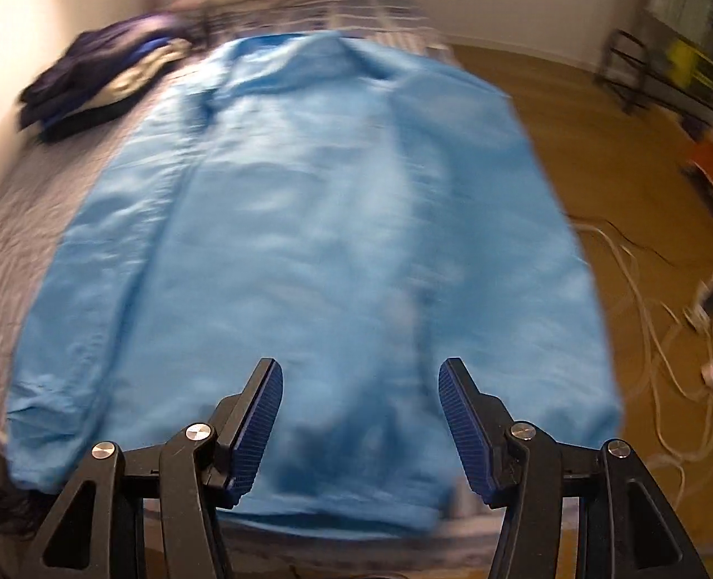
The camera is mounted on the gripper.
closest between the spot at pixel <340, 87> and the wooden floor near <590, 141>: The spot at pixel <340, 87>.
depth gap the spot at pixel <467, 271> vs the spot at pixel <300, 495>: 7.6 cm.
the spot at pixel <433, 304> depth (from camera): 23.4 cm.
